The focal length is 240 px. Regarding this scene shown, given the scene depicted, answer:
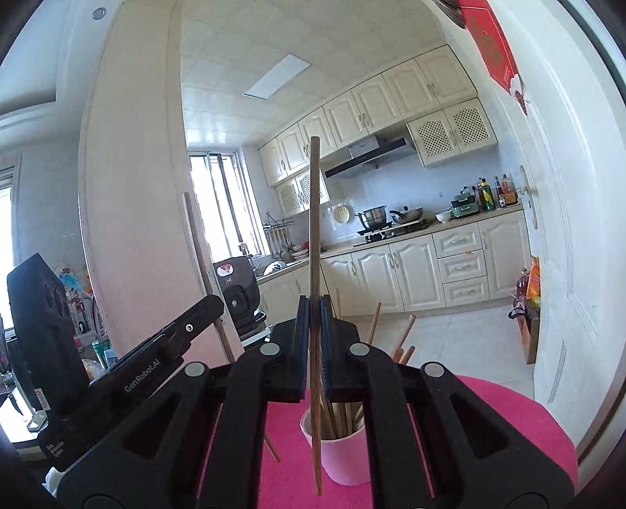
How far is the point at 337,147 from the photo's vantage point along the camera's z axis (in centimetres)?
231.0

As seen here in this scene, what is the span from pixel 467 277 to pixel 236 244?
93.39 inches

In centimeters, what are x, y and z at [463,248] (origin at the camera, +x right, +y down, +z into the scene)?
(116.7, 5.5, 164.6)

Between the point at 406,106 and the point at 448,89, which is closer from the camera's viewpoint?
the point at 448,89

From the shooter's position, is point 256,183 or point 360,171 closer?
point 360,171

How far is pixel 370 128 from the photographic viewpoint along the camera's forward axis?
81.00 inches

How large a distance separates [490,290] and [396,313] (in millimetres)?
926

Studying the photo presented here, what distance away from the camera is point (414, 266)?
6.378 ft

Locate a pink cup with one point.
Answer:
(346, 456)

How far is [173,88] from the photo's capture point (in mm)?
501

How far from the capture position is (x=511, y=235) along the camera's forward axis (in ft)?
4.515

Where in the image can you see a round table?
[509, 415]

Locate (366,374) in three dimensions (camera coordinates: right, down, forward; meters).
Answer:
(0.016, 0.043, 0.068)

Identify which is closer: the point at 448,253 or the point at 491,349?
the point at 491,349

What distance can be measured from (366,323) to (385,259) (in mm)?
693

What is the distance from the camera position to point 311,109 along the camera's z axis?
92.93 inches

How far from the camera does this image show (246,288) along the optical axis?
38.20 inches

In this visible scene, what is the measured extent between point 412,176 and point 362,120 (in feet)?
2.423

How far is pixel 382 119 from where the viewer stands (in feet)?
6.435
